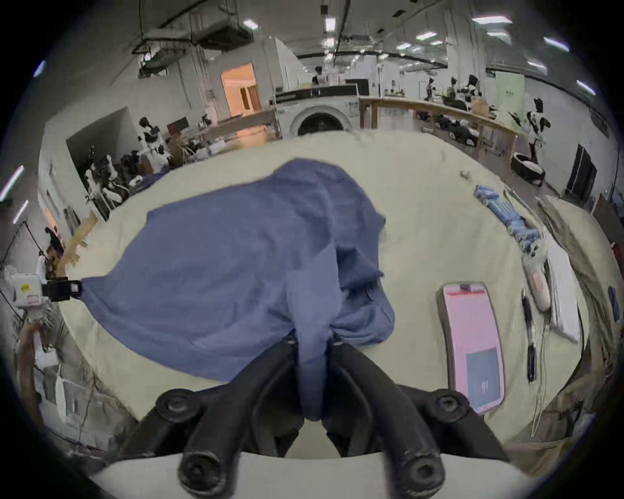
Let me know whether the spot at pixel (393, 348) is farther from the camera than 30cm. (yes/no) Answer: no
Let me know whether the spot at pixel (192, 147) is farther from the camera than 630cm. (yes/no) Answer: no
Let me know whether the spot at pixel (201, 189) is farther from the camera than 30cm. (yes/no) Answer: yes
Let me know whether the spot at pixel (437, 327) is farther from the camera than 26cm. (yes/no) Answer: no
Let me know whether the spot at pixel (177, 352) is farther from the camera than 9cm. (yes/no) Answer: yes
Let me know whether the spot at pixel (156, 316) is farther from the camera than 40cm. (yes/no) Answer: no
